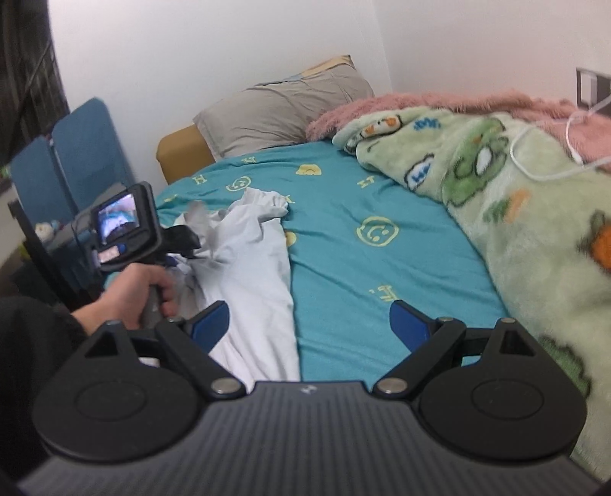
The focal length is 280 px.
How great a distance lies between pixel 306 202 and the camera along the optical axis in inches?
24.22

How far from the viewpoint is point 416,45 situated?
2.943ft

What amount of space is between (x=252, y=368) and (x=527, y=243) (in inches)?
12.43

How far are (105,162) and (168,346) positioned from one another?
4.810 feet

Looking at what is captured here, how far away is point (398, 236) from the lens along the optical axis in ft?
1.467

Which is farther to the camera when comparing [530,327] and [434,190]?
[434,190]

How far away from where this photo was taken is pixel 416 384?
5.7 centimetres

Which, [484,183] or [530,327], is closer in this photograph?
[530,327]

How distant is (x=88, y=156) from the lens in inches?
41.17

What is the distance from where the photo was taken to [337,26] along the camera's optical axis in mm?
1046

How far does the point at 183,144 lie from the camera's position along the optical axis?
1.061 metres

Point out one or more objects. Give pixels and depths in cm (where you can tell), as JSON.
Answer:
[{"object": "shirt", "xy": [248, 267], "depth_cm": 41.8}, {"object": "white cable", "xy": [542, 153]}]

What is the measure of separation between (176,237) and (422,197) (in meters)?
0.441

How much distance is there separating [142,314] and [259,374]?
153mm

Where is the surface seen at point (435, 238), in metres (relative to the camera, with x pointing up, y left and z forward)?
(0.000, -0.194, 0.415)

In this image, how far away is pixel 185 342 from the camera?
7.5 cm

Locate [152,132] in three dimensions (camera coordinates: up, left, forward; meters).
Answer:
(0.498, 0.749, 1.126)

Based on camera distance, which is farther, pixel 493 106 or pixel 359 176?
pixel 359 176
